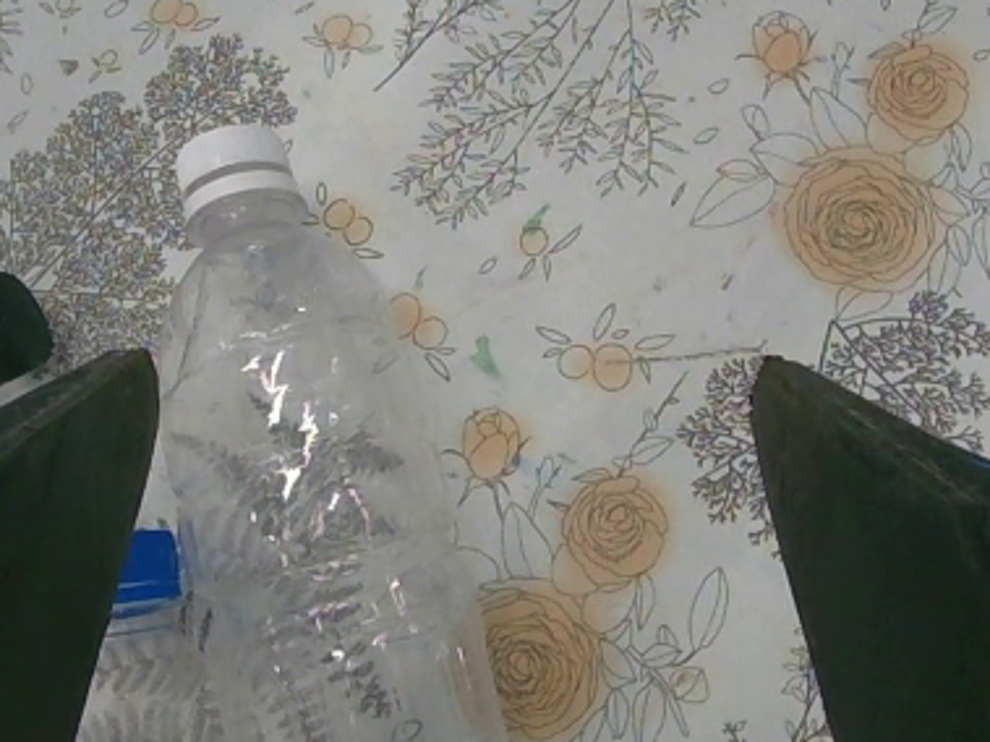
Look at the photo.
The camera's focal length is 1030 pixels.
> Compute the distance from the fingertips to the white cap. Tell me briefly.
Around 135 millimetres to the white cap.
